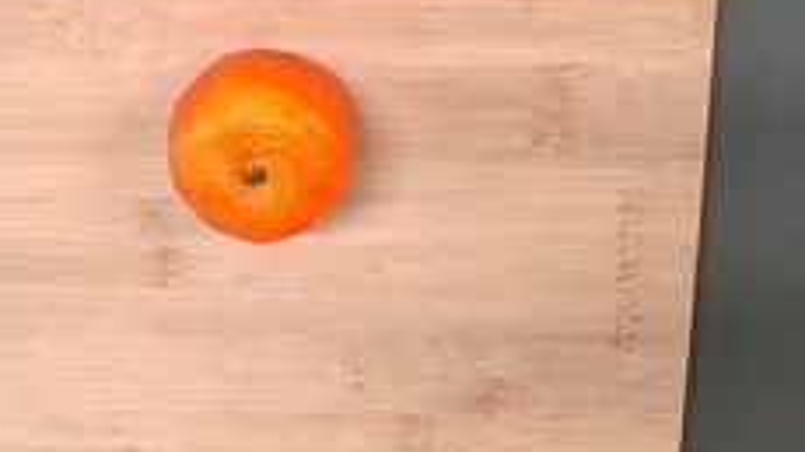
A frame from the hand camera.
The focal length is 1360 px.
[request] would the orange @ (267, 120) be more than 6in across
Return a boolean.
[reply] false
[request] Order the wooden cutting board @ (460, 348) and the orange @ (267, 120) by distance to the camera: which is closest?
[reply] orange
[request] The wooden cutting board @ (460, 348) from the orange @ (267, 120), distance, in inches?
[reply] 5.6
